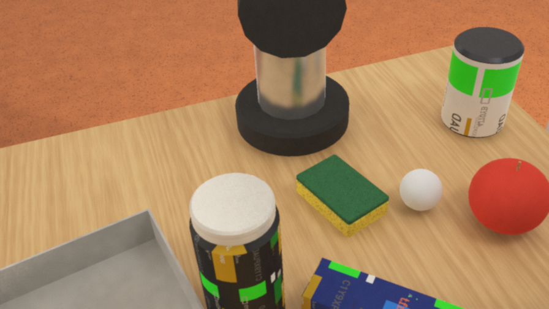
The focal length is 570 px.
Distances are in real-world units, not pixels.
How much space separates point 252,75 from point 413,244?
145.7 centimetres

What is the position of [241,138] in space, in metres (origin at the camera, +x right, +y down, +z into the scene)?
(-0.041, -0.019, 0.697)

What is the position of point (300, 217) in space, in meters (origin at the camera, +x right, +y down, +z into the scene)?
(0.027, 0.066, 0.596)

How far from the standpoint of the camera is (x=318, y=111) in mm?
673

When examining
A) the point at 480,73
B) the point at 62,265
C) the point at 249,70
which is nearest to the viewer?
the point at 62,265

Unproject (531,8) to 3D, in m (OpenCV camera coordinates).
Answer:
(0.993, -0.565, 2.215)

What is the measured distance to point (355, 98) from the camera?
0.747 metres

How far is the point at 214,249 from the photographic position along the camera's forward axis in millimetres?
401

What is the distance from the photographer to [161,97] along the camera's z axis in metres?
1.890

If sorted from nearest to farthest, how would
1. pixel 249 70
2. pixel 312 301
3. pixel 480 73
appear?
pixel 312 301, pixel 480 73, pixel 249 70

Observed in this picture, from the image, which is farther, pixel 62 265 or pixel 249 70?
pixel 249 70

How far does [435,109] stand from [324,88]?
15.5 centimetres

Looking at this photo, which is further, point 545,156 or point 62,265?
point 545,156

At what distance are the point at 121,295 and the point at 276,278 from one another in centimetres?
17.2

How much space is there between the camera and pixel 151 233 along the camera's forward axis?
1.885 ft

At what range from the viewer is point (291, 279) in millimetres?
539

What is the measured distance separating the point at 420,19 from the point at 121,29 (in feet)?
3.796

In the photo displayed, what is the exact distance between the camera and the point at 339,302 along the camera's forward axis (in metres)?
0.474

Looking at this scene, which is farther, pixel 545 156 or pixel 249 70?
pixel 249 70

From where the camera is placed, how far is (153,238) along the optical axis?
1.903 ft

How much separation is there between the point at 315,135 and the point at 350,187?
8.7cm

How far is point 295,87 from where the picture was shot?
63.5cm

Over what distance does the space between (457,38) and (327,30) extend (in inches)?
6.53
